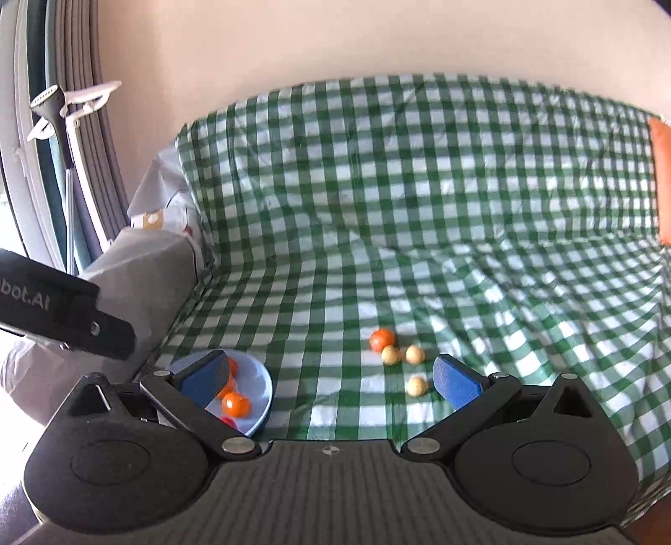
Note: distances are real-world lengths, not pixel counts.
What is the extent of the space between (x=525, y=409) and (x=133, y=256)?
62.6 cm

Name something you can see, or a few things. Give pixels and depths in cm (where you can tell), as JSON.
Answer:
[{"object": "loose fruits", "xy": [389, 354], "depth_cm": 43.2}, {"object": "white stand", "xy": [88, 96]}, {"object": "plate", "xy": [258, 383], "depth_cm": 41.4}, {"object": "orange cushion", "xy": [663, 185]}]

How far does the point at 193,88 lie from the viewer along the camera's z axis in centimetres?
77.4

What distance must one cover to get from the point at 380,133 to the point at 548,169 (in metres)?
0.443

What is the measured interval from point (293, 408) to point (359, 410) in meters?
0.086

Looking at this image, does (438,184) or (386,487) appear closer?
(386,487)

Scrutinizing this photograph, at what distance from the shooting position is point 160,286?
53.0 cm

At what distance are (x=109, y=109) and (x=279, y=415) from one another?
1184 millimetres

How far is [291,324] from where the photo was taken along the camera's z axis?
547mm

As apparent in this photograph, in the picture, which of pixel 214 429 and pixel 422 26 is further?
pixel 422 26

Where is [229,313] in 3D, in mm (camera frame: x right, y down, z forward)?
(-200, 63, 590)

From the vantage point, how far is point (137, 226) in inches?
26.82

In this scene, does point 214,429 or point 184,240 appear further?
point 184,240

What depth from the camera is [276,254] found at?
0.733m

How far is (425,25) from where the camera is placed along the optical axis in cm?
61.9

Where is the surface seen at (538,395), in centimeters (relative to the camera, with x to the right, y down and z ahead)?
(6.2, 3.4, 7.4)

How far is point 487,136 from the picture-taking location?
0.627 meters

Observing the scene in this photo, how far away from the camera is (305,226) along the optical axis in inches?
28.08
